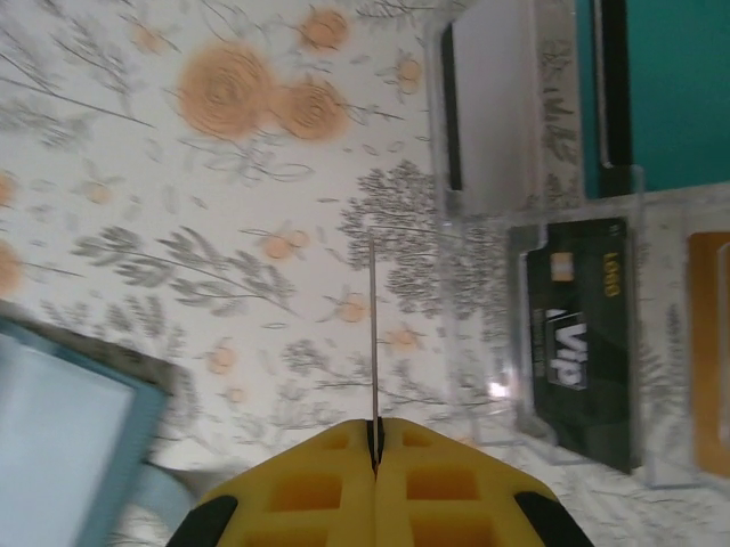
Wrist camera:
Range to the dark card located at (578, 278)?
~0.166 metres
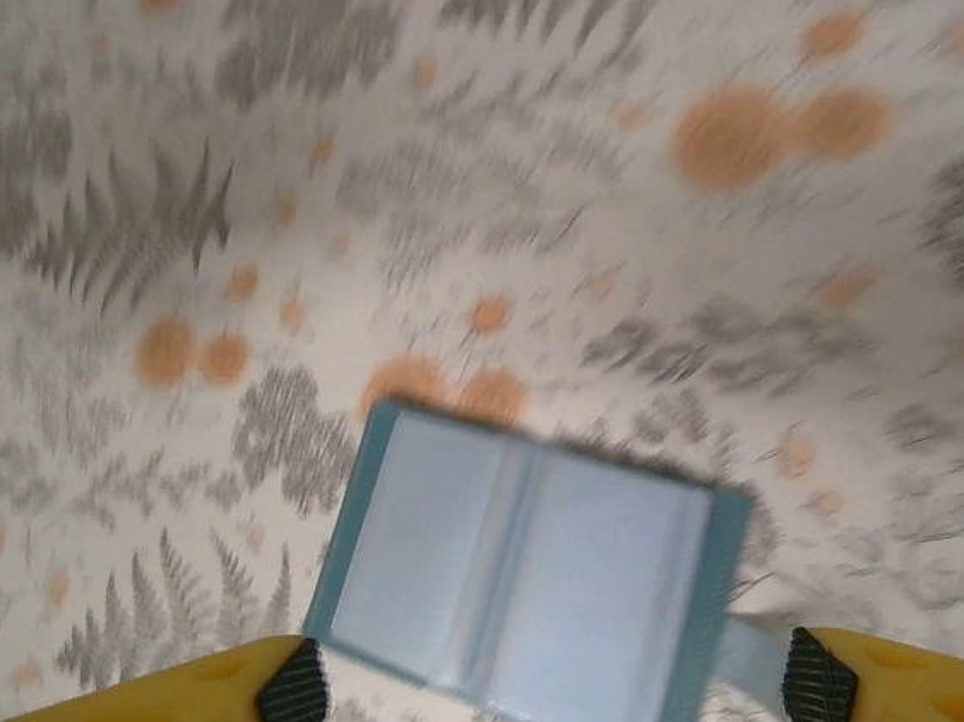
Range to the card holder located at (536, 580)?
~0.247 metres
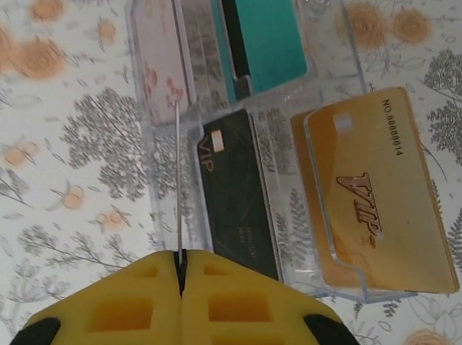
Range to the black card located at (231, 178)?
~0.207 metres
